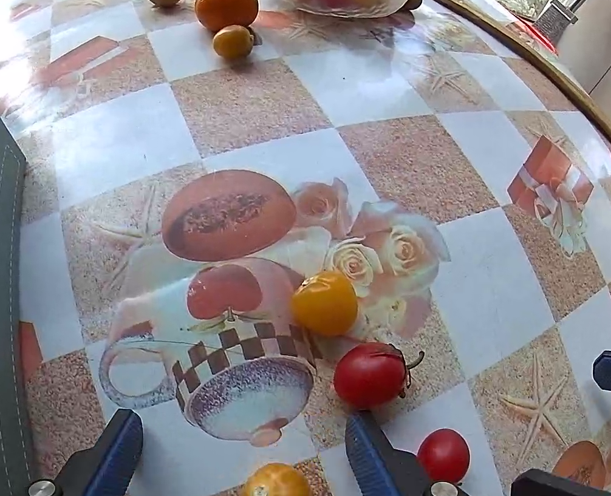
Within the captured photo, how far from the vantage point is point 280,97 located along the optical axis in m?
0.18

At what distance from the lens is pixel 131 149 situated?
15.6 centimetres

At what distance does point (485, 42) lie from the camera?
269 mm

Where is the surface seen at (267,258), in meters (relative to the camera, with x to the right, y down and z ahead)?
(-0.014, 0.004, 0.141)

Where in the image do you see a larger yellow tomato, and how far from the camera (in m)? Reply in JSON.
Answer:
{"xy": [324, 303], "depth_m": 0.118}

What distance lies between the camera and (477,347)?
5.47 inches

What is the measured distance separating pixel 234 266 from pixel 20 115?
0.530ft

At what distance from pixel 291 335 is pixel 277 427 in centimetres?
3.3

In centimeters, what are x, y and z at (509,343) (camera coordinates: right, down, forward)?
(9.1, 3.7, 14.3)

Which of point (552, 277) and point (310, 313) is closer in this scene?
point (310, 313)

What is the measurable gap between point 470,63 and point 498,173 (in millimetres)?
114

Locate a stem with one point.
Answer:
(414, 364)

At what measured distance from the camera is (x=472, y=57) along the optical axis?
0.811ft

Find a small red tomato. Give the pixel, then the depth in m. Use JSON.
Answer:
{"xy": [442, 455], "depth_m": 0.103}

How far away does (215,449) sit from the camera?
0.11m

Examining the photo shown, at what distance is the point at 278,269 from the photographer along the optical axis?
0.14m

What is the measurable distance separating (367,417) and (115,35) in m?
0.26

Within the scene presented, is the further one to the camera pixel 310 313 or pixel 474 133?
pixel 474 133

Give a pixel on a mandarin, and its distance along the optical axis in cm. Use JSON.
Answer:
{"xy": [226, 5], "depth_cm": 18.7}

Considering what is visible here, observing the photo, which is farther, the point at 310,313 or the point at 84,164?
the point at 84,164

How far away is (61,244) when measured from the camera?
0.13m
